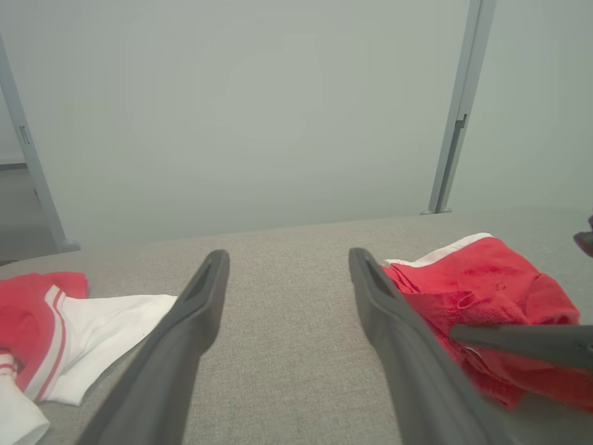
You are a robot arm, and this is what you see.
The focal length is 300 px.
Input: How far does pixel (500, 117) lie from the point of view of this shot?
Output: 79cm or so.
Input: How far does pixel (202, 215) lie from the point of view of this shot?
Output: 74cm or so.
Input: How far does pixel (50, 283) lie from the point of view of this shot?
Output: 29cm or so.
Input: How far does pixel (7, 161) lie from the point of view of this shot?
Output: 231cm or so.
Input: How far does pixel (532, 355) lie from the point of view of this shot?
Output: 17cm or so.
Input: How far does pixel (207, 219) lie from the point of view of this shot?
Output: 74cm or so.
